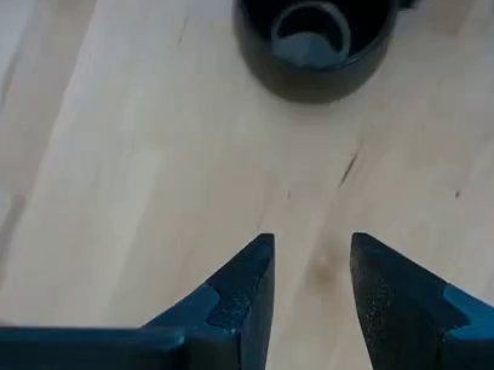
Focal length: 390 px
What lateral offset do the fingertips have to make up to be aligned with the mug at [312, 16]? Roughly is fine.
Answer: right: 0.02 meters
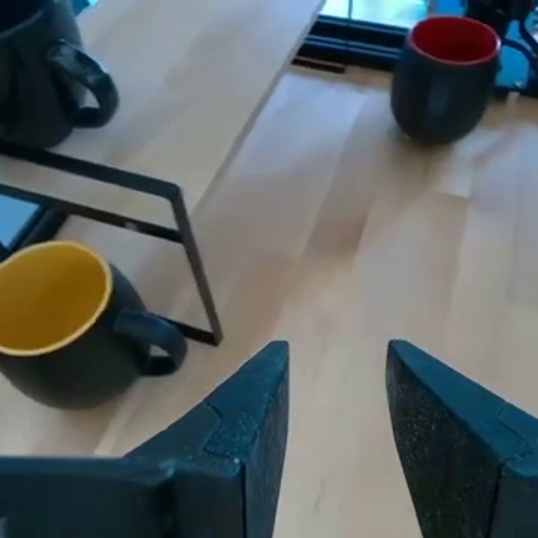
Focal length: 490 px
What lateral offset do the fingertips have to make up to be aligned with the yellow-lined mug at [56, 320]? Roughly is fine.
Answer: left: 0.19 meters
